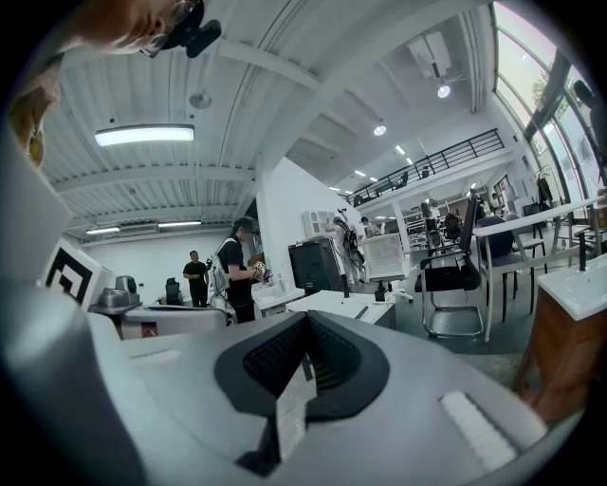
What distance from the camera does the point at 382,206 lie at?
18.391 ft

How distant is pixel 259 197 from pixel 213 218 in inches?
108.02

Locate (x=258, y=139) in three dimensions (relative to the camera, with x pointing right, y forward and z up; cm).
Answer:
(-67.0, 174.7, 146.6)

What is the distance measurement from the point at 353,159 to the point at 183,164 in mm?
6647

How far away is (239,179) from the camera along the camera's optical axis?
2.350 metres

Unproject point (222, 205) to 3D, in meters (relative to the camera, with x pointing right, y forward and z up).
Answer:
(-2.338, 3.655, 1.006)

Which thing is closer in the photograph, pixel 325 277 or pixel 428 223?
pixel 325 277

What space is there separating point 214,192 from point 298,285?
2773 millimetres

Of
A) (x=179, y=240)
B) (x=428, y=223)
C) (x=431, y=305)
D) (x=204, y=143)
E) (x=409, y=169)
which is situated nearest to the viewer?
(x=431, y=305)

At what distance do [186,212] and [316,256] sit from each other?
11.977ft

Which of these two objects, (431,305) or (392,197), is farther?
(392,197)

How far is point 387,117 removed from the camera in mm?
4065

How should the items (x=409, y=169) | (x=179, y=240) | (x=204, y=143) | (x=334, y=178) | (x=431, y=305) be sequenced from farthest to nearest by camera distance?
(x=334, y=178) > (x=409, y=169) > (x=179, y=240) > (x=204, y=143) > (x=431, y=305)

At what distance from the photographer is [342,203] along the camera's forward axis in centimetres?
475.7

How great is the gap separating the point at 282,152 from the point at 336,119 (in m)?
4.387

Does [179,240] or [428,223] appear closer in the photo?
[428,223]

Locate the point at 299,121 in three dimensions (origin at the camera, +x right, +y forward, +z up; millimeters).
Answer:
(-66, 1324, 1344)

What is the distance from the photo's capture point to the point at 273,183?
2.189 m

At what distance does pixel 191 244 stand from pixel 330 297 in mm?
4922

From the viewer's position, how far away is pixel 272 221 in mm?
2047

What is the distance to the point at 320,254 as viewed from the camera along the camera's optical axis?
6.153 ft

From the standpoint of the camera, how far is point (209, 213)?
138.15 inches

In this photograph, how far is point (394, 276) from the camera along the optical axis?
1415mm
